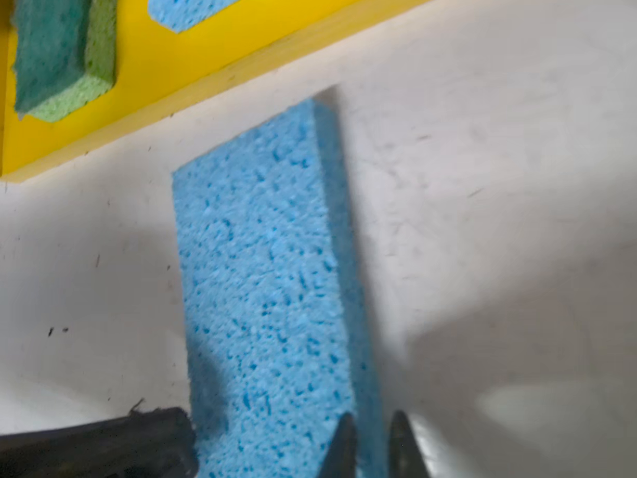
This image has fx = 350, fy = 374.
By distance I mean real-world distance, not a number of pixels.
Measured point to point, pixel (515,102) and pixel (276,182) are 78 mm apart.
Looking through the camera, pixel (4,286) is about 308 mm away.
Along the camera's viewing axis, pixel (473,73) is 98 mm out.
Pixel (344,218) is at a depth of 117 mm.
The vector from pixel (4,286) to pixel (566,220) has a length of 376 mm.
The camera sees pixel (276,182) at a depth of 122 mm.
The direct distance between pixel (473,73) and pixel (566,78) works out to 25 mm.
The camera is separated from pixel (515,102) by 90 mm.
